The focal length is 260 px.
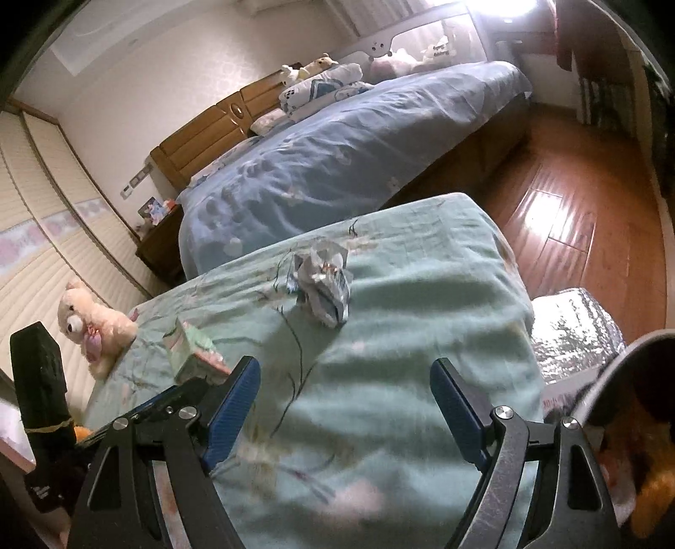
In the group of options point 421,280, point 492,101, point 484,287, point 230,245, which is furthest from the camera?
point 492,101

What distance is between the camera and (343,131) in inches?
17.79

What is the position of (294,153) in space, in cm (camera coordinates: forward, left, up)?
(43.5, 8.4, 26.0)

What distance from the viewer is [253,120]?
1.547 meters

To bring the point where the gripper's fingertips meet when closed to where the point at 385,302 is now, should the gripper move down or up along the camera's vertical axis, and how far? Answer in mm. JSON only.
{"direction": "up", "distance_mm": 30}

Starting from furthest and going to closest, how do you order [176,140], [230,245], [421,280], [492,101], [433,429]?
[176,140] → [492,101] → [230,245] → [421,280] → [433,429]

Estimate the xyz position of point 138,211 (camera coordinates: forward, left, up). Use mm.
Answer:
(1347, 1404, 560)

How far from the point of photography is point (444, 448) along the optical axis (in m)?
0.091

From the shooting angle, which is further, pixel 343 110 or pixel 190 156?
pixel 190 156

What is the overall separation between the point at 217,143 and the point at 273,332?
6.155ft

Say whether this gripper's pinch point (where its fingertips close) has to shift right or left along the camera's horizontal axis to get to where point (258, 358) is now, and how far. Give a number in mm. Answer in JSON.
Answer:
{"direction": "left", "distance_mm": 61}

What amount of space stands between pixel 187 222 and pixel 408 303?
467 mm

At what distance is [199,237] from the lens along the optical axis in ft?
1.307

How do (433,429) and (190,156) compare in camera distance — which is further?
(190,156)

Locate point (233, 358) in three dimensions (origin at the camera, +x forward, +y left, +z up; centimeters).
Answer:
(19.4, 8.6, -5.4)

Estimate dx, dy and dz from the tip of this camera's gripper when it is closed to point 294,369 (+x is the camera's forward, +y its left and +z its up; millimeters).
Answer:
(31, 30, -13)

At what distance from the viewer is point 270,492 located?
107 mm

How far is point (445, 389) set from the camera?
0.091 meters

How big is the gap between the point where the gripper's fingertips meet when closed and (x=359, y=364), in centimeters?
1.5

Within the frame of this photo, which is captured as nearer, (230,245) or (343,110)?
(230,245)

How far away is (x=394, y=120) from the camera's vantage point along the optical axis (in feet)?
1.547

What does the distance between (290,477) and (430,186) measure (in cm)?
68.7

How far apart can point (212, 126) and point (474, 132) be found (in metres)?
1.674

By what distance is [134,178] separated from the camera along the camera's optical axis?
49.78 inches

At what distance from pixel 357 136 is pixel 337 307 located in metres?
0.437

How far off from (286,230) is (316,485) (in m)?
0.381

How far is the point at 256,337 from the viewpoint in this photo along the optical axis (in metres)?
0.198
